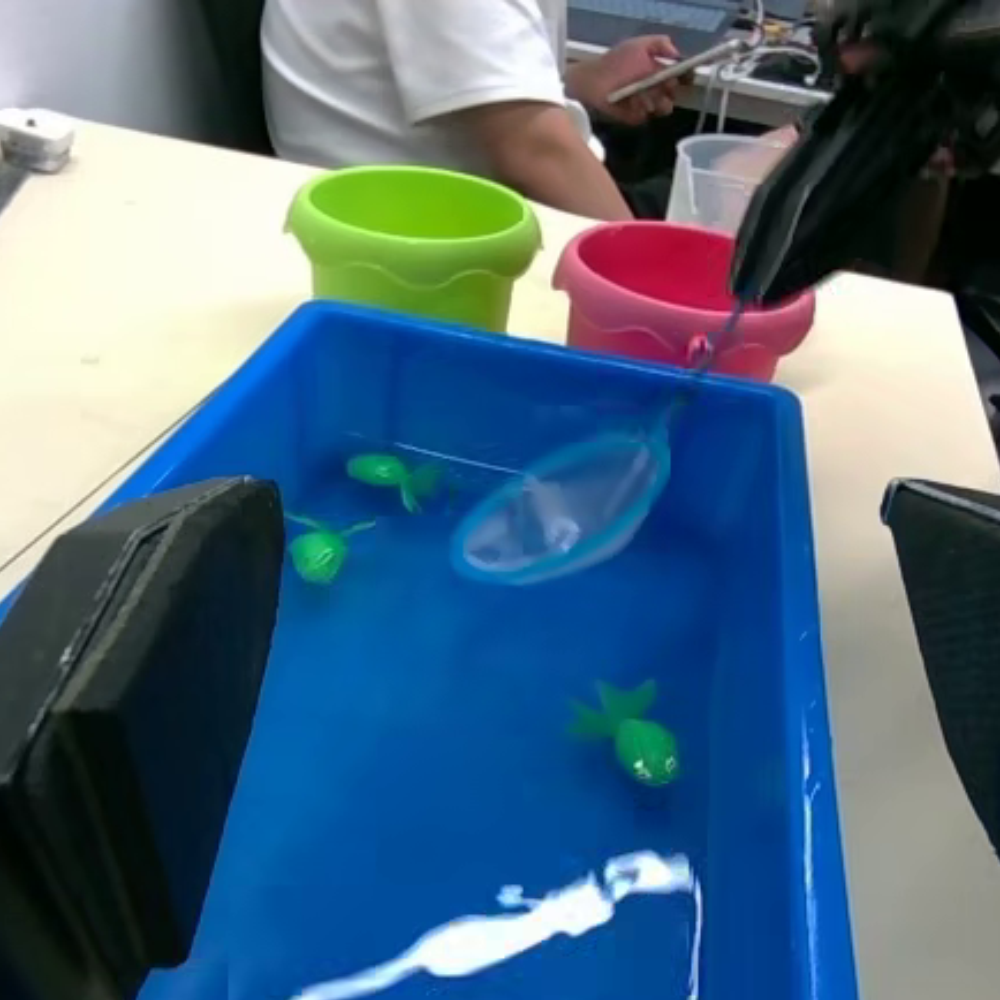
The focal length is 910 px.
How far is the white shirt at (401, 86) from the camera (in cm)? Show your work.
Physical size: about 30.0 cm
Edge pixels: (266, 86), (563, 86)
Apparent size = 563 - 266 = 297 px
Distance from the camera = focal length * physical size / apparent size = 910 * 30.0 / 297 = 91.9 cm
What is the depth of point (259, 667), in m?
0.091
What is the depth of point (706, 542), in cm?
34.9
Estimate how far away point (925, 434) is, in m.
0.498
